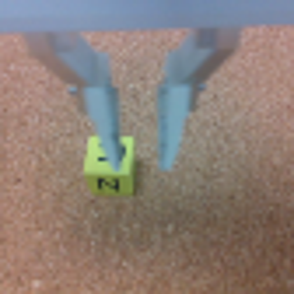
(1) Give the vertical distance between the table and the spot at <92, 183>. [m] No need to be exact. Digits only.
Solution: 0.02
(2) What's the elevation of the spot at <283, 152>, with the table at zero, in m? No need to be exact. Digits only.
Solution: 0.00
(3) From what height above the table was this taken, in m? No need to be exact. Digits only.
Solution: 0.27
